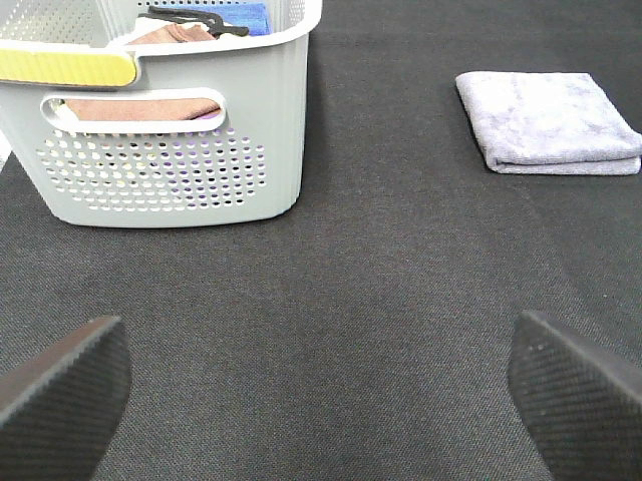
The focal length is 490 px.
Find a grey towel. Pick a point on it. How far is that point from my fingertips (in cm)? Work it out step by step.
Where the fingertips would meet: pixel (318, 348), depth: about 12.1 cm
Grey towel: pixel (538, 122), depth: about 50.5 cm
Forward = object depth - fingertip depth = 50.5 - 12.1 = 38.4 cm
Right of the fingertips: about 22.2 cm
Down from the fingertips: about -12.9 cm
Total distance = sqrt(forward^2 + right^2 + down^2) = sqrt(38.4^2 + 22.2^2 + (-12.9)^2) = 46.2 cm
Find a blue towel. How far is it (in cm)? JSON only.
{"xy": [257, 20], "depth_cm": 56.5}
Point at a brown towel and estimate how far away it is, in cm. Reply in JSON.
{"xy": [182, 109], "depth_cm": 36.6}
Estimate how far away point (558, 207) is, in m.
0.467
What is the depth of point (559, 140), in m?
0.487
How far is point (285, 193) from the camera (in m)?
0.427
